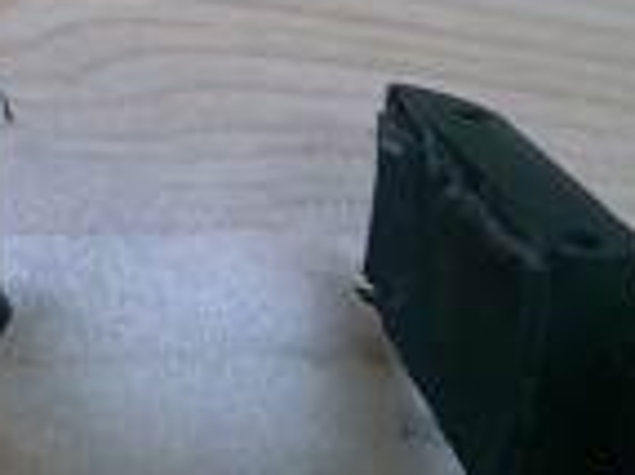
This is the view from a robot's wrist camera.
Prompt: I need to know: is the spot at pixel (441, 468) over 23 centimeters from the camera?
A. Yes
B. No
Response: B.

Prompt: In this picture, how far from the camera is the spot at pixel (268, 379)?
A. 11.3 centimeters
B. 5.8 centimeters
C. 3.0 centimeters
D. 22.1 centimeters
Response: A.

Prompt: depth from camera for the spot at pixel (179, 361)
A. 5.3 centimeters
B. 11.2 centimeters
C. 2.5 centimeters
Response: B.

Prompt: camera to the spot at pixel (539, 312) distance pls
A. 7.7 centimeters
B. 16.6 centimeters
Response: A.

